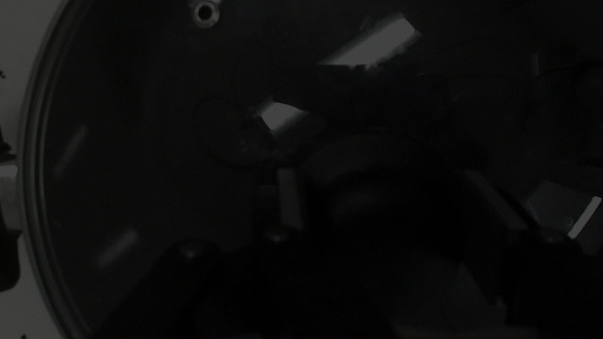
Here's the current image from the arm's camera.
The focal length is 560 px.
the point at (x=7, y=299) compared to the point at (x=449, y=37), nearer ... the point at (x=449, y=37)
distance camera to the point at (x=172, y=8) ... 21 centimetres
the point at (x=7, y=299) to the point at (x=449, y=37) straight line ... 30 centimetres
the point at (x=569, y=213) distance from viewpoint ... 23 centimetres
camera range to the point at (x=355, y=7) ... 21 centimetres
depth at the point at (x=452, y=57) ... 22 centimetres
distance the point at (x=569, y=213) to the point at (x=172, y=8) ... 17 centimetres
